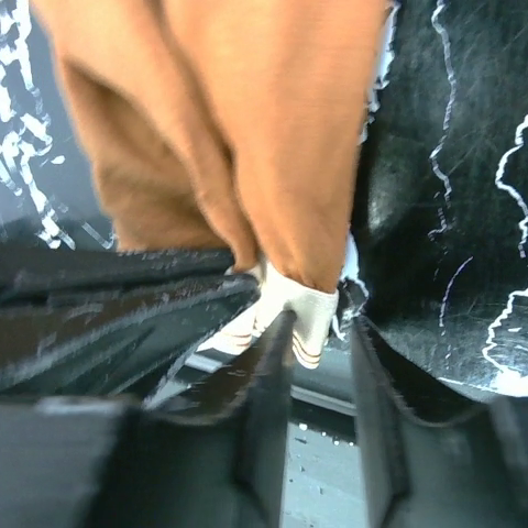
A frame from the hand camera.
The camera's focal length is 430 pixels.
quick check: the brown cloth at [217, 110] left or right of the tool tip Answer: The lateral correction needed for the brown cloth is to the left.
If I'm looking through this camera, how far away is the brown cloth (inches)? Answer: The depth of the brown cloth is 4.6in.
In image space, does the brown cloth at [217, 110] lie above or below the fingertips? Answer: In the frame, the brown cloth at [217, 110] is above the fingertips.
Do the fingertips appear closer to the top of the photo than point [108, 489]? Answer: Yes.
